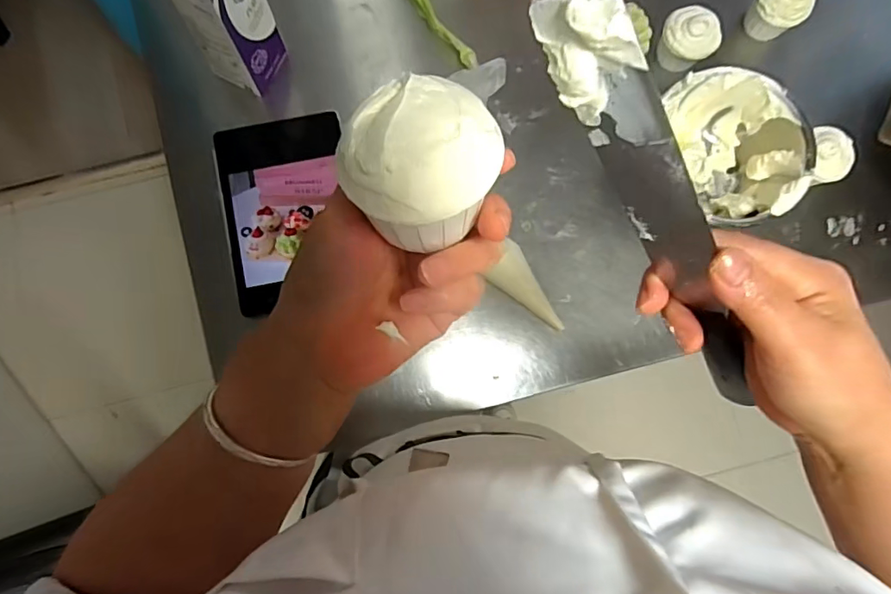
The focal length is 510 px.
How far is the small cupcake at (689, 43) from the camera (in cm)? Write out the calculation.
Endpoints: (686, 6), (686, 72)
Real span ≈ 8.0 cm
Span in the image = 72 - 6 = 66 px
Distance from the camera = focal length × real span / span in the image = 510 × 8.0 / 66 = 61.8 cm
